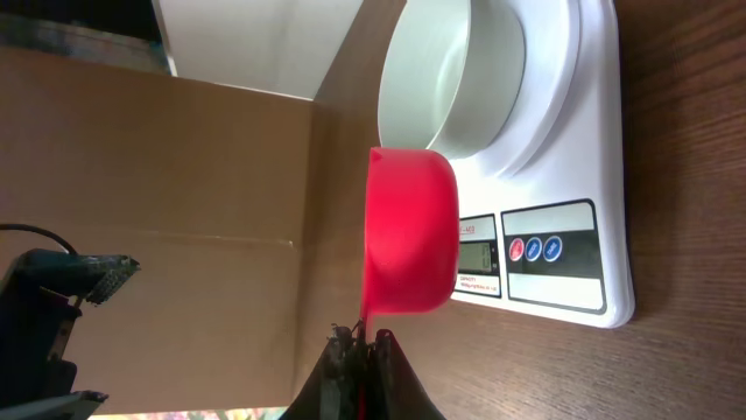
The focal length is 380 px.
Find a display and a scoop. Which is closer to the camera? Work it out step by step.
Display: at (474, 260), depth ≈ 27.1 cm
Scoop: at (410, 258), depth ≈ 10.4 cm
Comparison: 10.4 < 27.1
Closer to the camera: scoop
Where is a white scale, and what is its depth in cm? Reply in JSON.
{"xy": [542, 261], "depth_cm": 21.3}
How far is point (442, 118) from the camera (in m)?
0.28
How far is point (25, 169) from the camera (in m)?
0.84
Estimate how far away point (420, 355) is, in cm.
36.5
